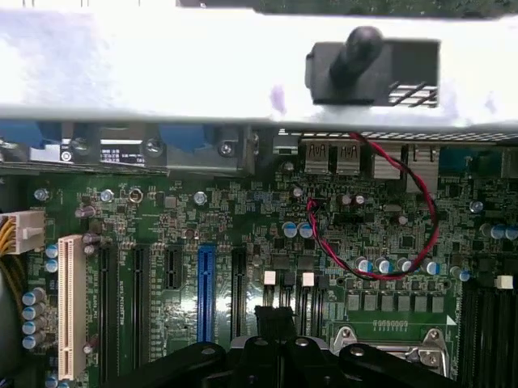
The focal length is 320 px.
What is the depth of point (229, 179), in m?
0.197
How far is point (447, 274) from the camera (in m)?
0.198
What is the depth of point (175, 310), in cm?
20.1
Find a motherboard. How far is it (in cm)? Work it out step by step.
Position in the image: (180, 255)
Edge pixels: (29, 274), (508, 262)
Size in the image = sqrt((508 - 29)^2 + (274 - 262)^2) = 479 px
True size ≈ 30.0 cm
Distance = focal length * true size / size in the image = 320 * 30.0 / 479 = 20.0 cm
